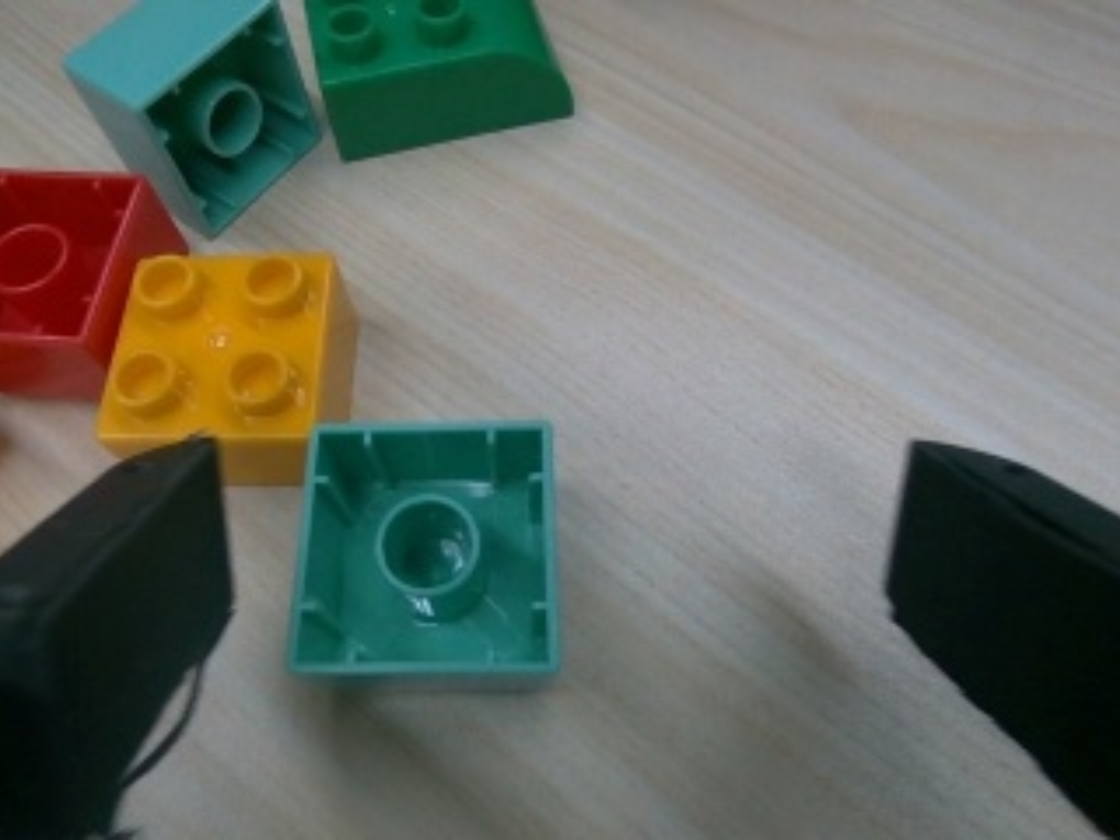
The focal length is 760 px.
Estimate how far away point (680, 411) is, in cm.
12.5
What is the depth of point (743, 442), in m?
0.122
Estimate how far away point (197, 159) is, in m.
0.138
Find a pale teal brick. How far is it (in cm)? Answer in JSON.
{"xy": [197, 106], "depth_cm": 12.9}
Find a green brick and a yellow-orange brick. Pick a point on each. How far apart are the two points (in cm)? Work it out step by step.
Green brick: pixel (435, 68), depth ≈ 13.6 cm
Yellow-orange brick: pixel (225, 358), depth ≈ 11.1 cm
Offset across the image ≈ 6.1 cm
Depth offset = 13.6 - 11.1 = 2.5 cm
Total distance = √(offset across the image² + depth offset²) = √(6.1² + 2.5²) = 6.6 cm
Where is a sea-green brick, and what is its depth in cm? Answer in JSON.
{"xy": [428, 554], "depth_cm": 11.2}
